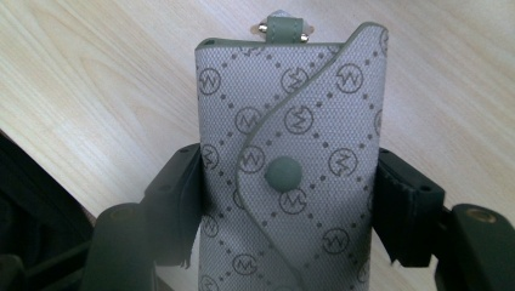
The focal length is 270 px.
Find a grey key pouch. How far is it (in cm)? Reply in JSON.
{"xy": [290, 92], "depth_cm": 7.3}
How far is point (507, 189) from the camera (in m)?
0.145
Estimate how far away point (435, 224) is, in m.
0.068
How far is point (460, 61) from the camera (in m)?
0.138
